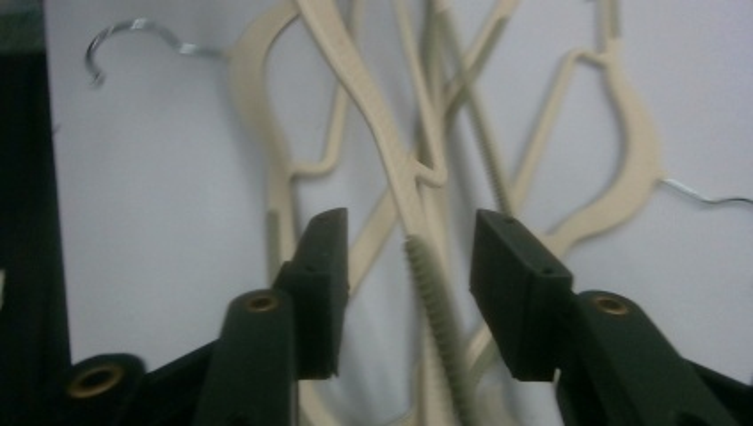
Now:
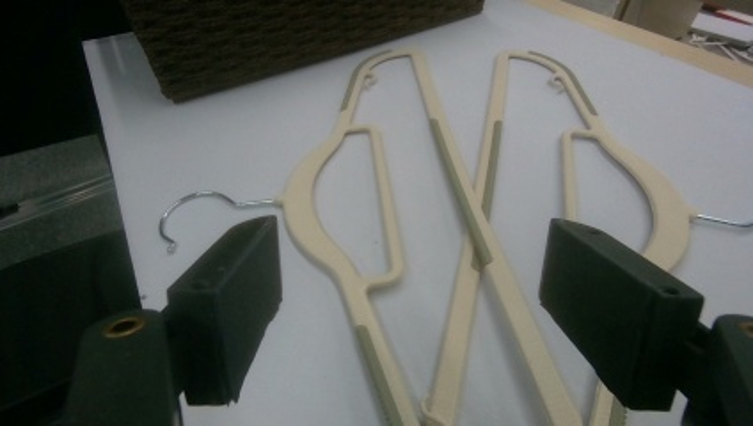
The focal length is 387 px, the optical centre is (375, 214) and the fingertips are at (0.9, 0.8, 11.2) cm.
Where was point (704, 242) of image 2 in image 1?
[660, 207]
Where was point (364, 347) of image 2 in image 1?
[271, 233]
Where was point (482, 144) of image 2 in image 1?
[476, 39]
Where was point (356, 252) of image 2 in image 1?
[293, 133]
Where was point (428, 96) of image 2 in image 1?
out of view
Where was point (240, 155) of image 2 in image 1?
out of view
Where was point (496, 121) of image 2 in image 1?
[501, 17]
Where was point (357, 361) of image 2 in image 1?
[262, 246]
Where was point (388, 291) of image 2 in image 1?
[315, 180]
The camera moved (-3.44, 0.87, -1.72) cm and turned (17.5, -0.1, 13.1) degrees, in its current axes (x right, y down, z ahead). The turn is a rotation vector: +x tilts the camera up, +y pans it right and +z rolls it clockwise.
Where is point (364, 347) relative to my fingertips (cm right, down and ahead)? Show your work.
In image 1: (271, 233)
Lens distortion: small
Corrected for the turn = (271, 233) rotated by (-17.5, 0.1, -13.1) degrees = (286, 382)
Disparity in x = 286 - 364 = -78 px
Pixels from centre = 286 - 375 = -89 px
Depth = (focal length × move right - pixels from centre × move ahead) / disparity = (387 × (-3.44) - (-89) × (-1.72)) / (-78) = (-1331.28 - 153.08) / (-78) = -1484.36 / (-78) = 19.0 cm
Right of the camera = (x - centre x) × depth / focal length = (364 - 375) × 19.0 / 387 = -0.5 cm
Down from the camera = (y - centre y) × depth / focal length = (347 - 214) × 19.0 / 387 = 6.5 cm
Offset = (right, down, depth) - fingertips = (-0.5, 6.5, 19.0) - (0.9, 0.8, 11.2) = (-1.4, 5.7, 7.8) cm
Would closing now pinch that exact spot? no
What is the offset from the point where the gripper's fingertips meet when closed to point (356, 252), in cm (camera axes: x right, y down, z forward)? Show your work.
In image 1: (293, 133)
Lens distortion: small
Corrected for the turn = (293, 133) rotated by (-17.5, 0.1, -13.1) degrees = (292, 272)
Disparity in x = 292 - 356 = -64 px
Pixels from centre = 292 - 375 = -83 px
Depth = (focal length × move right - pixels from centre × move ahead) / disparity = (387 × (-3.44) - (-83) × (-1.72)) / (-64) = (-1331.28 - 142.76) / (-64) = -1474.04 / (-64) = 23.0 cm
Right of the camera = (x - centre x) × depth / focal length = (356 - 375) × 23.0 / 387 = -1.1 cm
Down from the camera = (y - centre y) × depth / focal length = (252 - 214) × 23.0 / 387 = 2.3 cm
Offset = (right, down, depth) - fingertips = (-1.1, 2.3, 23.0) - (0.9, 0.8, 11.2) = (-2.0, 1.5, 11.8) cm
Would closing now pinch that exact spot? no
